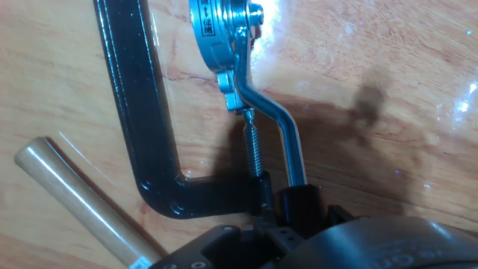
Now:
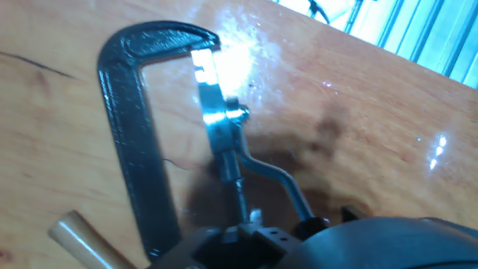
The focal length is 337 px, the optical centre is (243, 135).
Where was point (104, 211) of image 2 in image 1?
[80, 136]
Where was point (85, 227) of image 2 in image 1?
[57, 154]
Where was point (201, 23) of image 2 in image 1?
out of view
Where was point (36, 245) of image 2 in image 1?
[6, 178]
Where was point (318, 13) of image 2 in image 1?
out of view
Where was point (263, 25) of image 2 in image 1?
out of view
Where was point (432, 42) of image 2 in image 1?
out of view
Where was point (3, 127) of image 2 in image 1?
out of view
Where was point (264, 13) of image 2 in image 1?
out of view
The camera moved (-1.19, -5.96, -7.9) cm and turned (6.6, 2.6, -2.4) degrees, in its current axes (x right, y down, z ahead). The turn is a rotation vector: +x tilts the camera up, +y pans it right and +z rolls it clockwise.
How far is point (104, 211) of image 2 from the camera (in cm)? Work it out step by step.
In image 1: (80, 136)
Lens distortion: small
Corrected for the turn = (80, 136) rotated by (-6.6, -2.6, 2.4) degrees = (59, 168)
Shift in x = 59 - 104 = -45 px
Pixels from centre = 59 - 243 = -184 px
Depth = (focal length × move right - pixels from centre × move ahead) / shift = (337 × (-1.19) - (-184) × (-7.9)) / (-45) = (-401.03 - 1453.6) / (-45) = -1854.63 / (-45) = 41.2 cm
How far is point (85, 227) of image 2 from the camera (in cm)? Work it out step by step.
In image 1: (57, 154)
Lens distortion: small
Corrected for the turn = (57, 154) rotated by (-6.6, -2.6, 2.4) degrees = (33, 186)
Shift in x = 33 - 85 = -52 px
Pixels from centre = 33 - 243 = -210 px
Depth = (focal length × move right - pixels from centre × move ahead) / shift = (337 × (-1.19) - (-210) × (-7.9)) / (-52) = (-401.03 - 1659) / (-52) = -2060.03 / (-52) = 39.6 cm
